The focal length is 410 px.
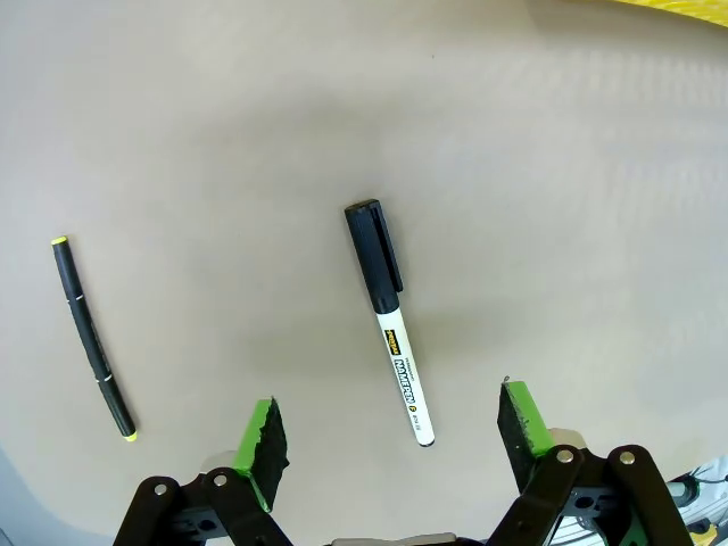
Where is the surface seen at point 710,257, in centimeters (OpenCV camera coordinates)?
(21.3, -1.2, 18.7)

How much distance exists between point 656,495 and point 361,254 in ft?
0.473

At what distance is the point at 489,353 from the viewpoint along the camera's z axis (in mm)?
205

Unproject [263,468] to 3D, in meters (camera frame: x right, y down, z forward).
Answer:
(-0.028, 0.055, 0.108)

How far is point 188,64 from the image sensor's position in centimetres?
15.9

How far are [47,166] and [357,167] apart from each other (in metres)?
0.171

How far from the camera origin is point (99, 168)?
174 millimetres

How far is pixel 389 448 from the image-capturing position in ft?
0.745

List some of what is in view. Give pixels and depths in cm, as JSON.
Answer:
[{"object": "marker", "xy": [393, 334], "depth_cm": 19.2}]

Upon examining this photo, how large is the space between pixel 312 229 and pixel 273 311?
0.046 m

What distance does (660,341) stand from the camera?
205 mm

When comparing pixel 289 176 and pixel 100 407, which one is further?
pixel 100 407

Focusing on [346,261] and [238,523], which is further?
[346,261]

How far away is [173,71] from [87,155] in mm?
64

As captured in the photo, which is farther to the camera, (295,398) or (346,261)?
(295,398)

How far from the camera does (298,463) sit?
0.232 metres

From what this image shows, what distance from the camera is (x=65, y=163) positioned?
0.172 m

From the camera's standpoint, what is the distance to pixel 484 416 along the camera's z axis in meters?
0.219
